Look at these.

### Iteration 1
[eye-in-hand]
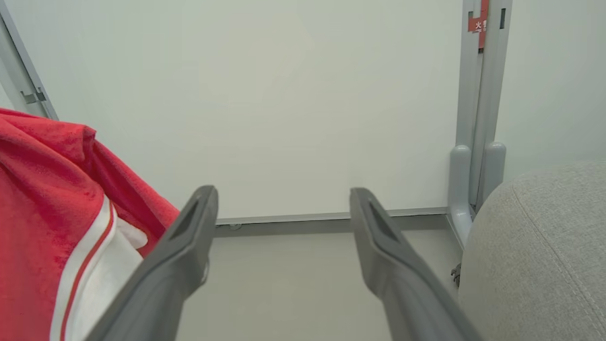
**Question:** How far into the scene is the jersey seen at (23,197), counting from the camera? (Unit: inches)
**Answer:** 7.2 inches.

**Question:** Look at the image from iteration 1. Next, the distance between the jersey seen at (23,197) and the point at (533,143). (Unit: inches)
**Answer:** 33.0 inches.


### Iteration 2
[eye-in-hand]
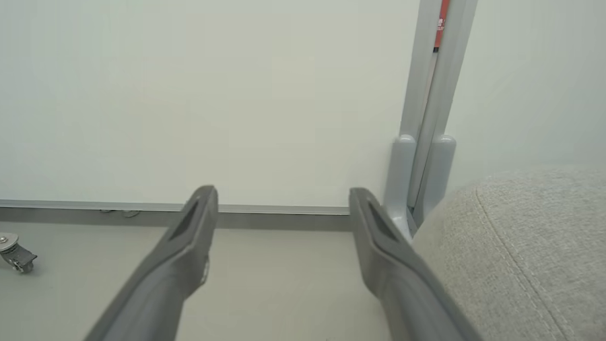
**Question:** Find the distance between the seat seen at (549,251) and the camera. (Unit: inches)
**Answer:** 8.2 inches.

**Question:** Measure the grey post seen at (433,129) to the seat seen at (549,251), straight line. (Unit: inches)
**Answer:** 15.7 inches.

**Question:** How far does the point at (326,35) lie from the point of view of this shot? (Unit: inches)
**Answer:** 20.0 inches.


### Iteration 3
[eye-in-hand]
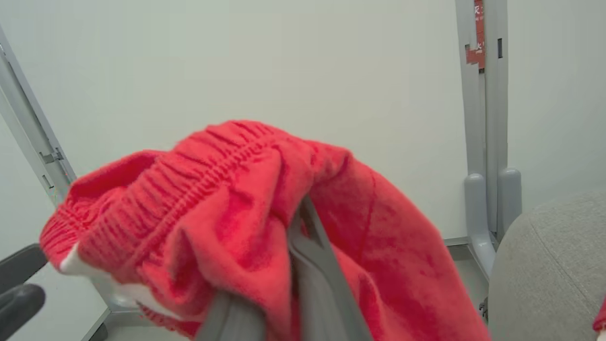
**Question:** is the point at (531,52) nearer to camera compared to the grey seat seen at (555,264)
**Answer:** Nope.

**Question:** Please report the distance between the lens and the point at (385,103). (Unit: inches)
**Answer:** 26.9 inches.


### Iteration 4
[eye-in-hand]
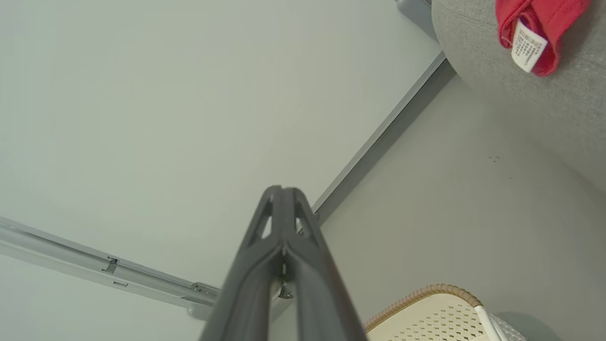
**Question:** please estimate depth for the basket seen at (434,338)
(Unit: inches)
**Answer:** 19.7 inches.


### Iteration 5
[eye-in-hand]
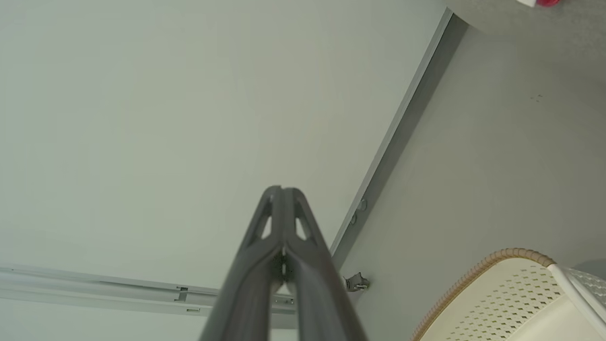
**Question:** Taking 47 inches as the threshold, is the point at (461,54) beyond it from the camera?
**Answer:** Nope.

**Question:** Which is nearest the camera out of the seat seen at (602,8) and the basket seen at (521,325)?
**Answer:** The seat.

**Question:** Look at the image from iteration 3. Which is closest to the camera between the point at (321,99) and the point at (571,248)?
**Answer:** The point at (571,248).

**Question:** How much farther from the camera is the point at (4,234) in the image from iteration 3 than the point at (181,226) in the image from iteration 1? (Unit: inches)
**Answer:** 20.0 inches.

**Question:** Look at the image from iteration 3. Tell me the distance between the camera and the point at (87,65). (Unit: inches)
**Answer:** 27.6 inches.

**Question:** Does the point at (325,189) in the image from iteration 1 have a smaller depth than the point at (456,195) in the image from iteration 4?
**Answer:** Nope.

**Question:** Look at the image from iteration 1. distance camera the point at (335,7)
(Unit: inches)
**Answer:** 24.7 inches.

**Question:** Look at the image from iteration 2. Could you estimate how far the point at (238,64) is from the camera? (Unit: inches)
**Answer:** 20.7 inches.

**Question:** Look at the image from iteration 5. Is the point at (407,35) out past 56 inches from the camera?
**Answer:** Nope.

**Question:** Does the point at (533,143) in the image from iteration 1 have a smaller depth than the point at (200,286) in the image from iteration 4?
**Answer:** Yep.

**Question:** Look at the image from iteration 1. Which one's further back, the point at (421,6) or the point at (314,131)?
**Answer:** The point at (314,131).

